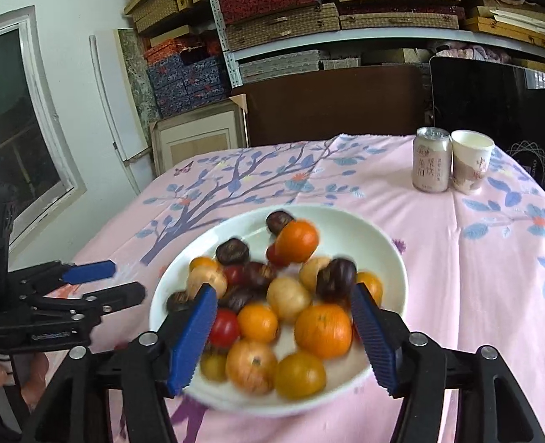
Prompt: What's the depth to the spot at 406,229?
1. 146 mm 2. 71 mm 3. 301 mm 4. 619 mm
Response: 3

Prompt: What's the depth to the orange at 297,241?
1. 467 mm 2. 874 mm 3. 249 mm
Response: 3

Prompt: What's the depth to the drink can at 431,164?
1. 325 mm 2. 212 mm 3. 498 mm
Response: 1

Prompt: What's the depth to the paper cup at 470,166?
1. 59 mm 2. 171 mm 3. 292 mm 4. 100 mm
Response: 3

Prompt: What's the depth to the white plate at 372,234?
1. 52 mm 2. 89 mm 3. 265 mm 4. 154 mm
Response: 3

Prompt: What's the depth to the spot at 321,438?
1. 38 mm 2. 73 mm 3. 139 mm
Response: 3

